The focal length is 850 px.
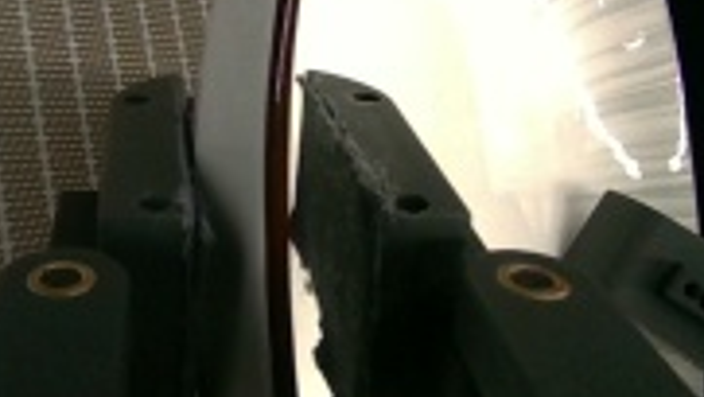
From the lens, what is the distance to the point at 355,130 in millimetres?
95

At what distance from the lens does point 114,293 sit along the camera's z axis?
6.9 centimetres

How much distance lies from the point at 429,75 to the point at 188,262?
0.135m

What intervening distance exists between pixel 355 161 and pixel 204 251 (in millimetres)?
18

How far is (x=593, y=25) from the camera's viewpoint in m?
0.225

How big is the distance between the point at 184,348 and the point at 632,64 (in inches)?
7.26

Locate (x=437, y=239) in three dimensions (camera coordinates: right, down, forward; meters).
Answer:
(0.007, 0.004, 0.081)

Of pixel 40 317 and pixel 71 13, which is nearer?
pixel 40 317

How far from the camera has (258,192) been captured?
0.271ft

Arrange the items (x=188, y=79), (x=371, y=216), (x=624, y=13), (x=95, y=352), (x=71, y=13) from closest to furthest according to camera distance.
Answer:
(x=95, y=352) → (x=371, y=216) → (x=71, y=13) → (x=188, y=79) → (x=624, y=13)

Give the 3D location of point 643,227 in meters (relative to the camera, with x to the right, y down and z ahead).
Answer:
(0.062, 0.006, 0.203)

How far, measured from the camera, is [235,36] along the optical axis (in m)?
0.091

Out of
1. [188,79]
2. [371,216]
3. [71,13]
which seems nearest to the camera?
[371,216]

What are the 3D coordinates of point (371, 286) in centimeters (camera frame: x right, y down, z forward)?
(0.1, 0.8, 8.1)

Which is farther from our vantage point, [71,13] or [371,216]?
[71,13]

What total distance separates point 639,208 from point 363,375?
13.8cm

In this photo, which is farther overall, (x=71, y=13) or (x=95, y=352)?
(x=71, y=13)

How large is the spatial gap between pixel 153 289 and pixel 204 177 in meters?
0.017

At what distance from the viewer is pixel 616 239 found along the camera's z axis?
20.5cm

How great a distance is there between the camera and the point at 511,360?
0.223 feet

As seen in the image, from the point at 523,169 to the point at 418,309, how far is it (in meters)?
0.154

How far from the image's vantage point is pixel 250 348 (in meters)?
0.081

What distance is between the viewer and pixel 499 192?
227 millimetres
